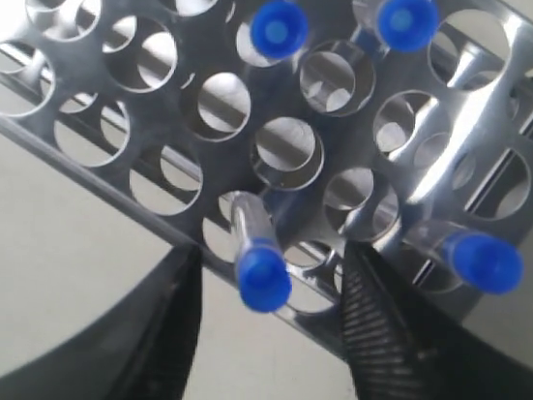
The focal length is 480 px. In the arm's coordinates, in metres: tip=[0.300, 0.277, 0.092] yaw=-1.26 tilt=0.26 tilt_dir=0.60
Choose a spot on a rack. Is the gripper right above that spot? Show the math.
Rack: pixel (529, 38)
Going straight down, the gripper lands at: (273, 275)
Error right in the picture ≈ 0.067 m
Error up in the picture ≈ 0.062 m
Picture right, in the arm's axes = (cos(yaw), sin(yaw)) = (cos(-1.26), sin(-1.26)) = (0.306, -0.952)
Picture up, in the arm's axes = (-sin(yaw), cos(yaw)) = (0.952, 0.306)
Move = error right × picture right + error up × picture up = 0.067 × (0.306, -0.952) + 0.062 × (0.952, 0.306) = (0.080, -0.045) m
Target = tip + move = (0.300, 0.277) + (0.080, -0.045) = (0.380, 0.232) m
Distance to move = √(0.080² + (-0.045)²) = 0.092 m
Lined up (within 0.02 m)? 0.092 ≥ 0.02, so no
